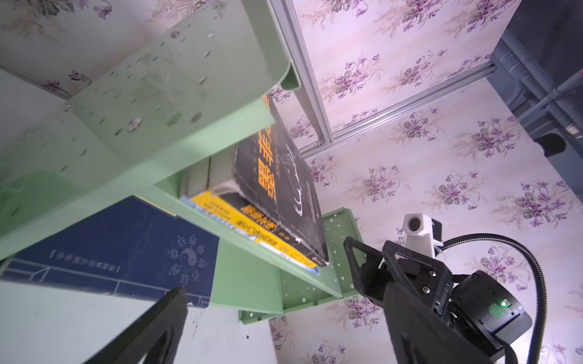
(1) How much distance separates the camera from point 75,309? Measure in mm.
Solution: 258mm
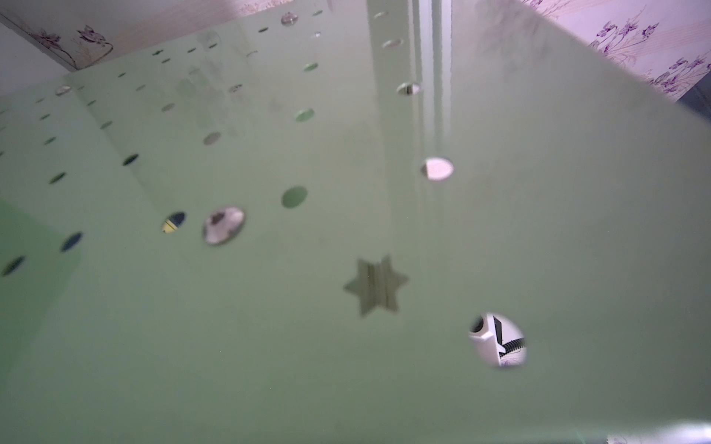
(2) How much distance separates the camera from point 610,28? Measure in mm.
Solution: 375mm
